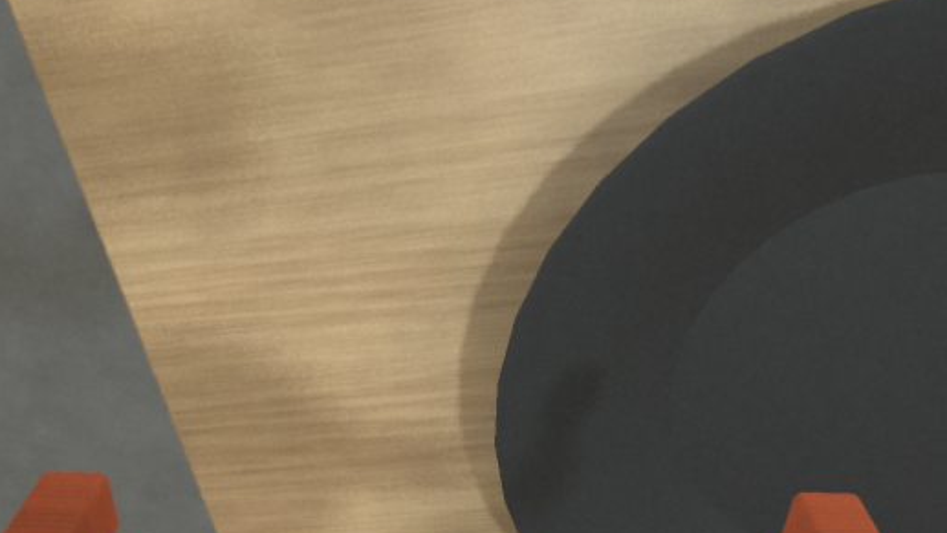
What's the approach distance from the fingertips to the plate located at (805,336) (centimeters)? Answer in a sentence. Counting only the direction the gripper points, the plate located at (805,336) is ahead of the jaw tips by 6.8 cm.
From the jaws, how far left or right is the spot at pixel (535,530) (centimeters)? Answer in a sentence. Lining my fingers up with the spot at pixel (535,530) takes a sideways move of 2.0 cm to the right.
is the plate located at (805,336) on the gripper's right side Yes
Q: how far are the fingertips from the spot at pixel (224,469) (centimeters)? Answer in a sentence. The distance from the fingertips to the spot at pixel (224,469) is 12.6 cm.
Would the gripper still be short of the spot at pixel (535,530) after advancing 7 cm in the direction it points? No
